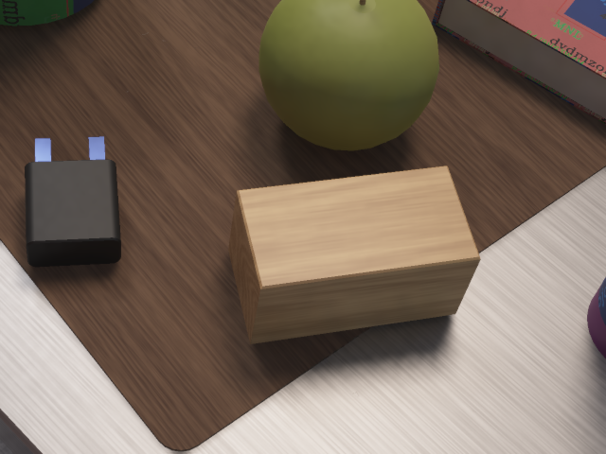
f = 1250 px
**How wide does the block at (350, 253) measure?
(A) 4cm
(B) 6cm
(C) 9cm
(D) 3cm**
B

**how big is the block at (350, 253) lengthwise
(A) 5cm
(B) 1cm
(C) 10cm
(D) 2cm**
C

